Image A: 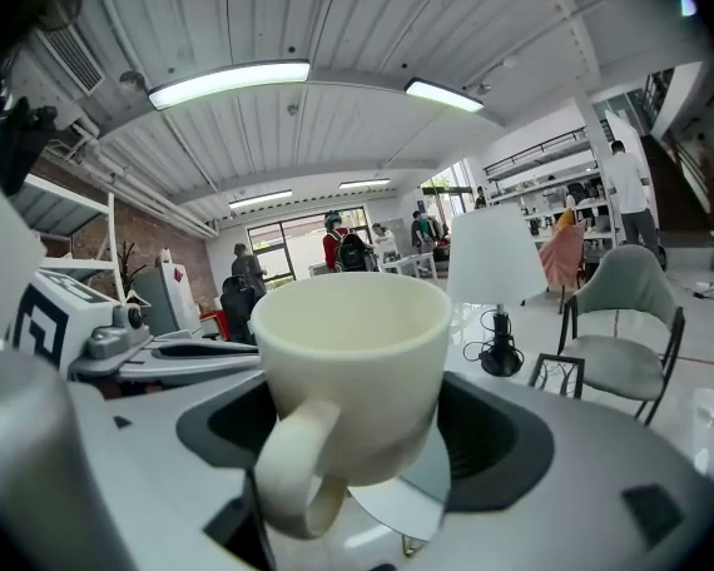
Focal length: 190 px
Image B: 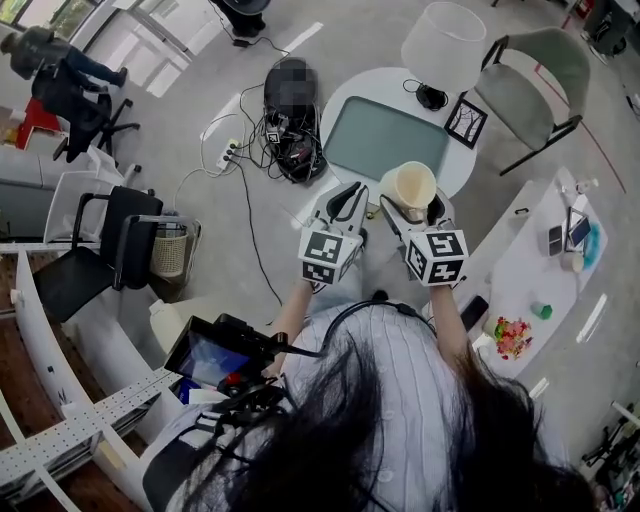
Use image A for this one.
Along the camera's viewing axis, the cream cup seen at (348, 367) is 0.05 metres out.
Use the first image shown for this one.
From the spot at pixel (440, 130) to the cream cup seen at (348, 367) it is 4.04 metres.
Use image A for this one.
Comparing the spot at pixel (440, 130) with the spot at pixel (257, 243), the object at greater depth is the spot at pixel (257, 243).
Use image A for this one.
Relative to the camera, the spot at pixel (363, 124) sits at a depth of 2.24 metres.
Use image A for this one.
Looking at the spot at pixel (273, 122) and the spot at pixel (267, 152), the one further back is the spot at pixel (267, 152).
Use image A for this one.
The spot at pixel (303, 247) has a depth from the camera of 4.64 metres.
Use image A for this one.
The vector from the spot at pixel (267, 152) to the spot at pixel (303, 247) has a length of 2.57 metres.
